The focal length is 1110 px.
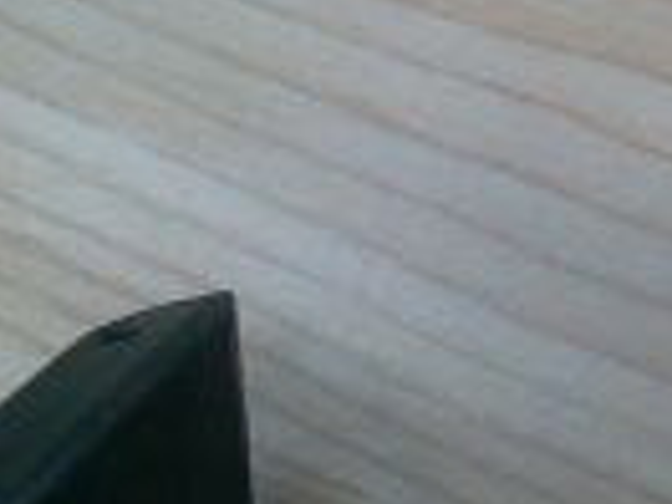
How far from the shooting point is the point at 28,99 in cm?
13.7

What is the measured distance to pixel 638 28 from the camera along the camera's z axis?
0.412ft

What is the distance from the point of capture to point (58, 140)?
0.436ft

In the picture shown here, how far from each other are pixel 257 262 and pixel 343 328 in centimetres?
1.2

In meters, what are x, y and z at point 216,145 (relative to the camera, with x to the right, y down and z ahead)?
(-0.012, -0.012, 0.129)

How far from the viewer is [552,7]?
12.9 centimetres

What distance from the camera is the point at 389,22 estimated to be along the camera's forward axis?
0.133 meters

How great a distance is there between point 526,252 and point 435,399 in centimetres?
1.9

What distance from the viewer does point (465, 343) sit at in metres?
0.110

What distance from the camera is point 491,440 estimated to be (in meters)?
0.104

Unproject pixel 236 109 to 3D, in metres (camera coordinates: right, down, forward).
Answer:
(-0.010, -0.016, 0.130)

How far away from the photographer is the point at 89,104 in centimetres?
13.5

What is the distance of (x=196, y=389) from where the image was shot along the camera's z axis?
85 mm

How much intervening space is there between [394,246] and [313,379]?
0.054 ft

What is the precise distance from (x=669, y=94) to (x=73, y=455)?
0.078m

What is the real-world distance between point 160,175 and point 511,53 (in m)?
0.041

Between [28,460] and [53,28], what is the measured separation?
0.275 feet

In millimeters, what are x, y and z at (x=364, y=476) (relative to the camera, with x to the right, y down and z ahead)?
(3, 21, 105)
